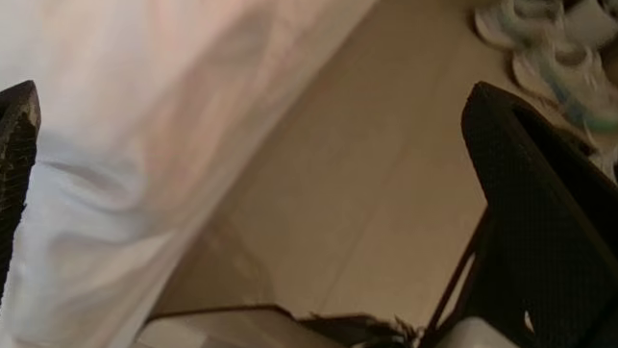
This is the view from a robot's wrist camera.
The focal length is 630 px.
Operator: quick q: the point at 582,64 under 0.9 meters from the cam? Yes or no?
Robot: No.
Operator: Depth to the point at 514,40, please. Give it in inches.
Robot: I'd say 55.1 inches.
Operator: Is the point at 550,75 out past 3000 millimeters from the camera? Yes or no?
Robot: No.
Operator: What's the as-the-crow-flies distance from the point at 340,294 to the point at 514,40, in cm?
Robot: About 69.7 centimeters, straight-line.
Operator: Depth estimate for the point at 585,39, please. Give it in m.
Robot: The camera is 1.411 meters from the point at 585,39.
